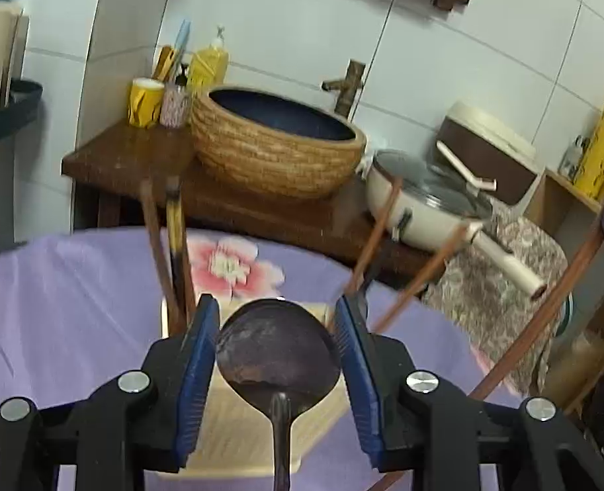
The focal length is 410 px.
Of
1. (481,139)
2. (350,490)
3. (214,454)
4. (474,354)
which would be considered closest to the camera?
(214,454)

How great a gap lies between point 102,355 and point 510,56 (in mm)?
1231

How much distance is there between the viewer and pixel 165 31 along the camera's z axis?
0.960m

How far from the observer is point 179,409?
7.6cm

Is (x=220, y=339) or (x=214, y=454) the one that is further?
(x=214, y=454)

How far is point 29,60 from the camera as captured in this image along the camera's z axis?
0.621m

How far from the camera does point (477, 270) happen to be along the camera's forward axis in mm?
807

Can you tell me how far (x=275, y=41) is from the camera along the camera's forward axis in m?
0.988

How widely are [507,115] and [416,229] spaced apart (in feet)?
2.111

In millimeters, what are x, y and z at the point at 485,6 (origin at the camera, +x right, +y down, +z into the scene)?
(537, -658, 924)

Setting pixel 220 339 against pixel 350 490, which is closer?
pixel 220 339

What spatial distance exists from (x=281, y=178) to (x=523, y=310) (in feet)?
2.113

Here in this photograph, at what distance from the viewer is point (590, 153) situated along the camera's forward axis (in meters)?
1.004

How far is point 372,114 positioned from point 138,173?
68.0 centimetres

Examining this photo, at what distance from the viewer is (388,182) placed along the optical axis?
0.765m

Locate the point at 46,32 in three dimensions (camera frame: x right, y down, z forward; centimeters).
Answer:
(-49.7, -40.5, 59.5)

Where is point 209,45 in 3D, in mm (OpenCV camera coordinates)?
(-248, -538, 987)

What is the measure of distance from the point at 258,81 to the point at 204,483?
3.252 feet

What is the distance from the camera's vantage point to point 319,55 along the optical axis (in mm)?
1010

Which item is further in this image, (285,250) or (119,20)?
(119,20)

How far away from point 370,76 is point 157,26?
1.970ft

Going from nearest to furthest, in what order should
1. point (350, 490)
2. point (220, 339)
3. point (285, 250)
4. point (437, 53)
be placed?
1. point (220, 339)
2. point (350, 490)
3. point (285, 250)
4. point (437, 53)

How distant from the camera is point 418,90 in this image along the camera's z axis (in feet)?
3.478
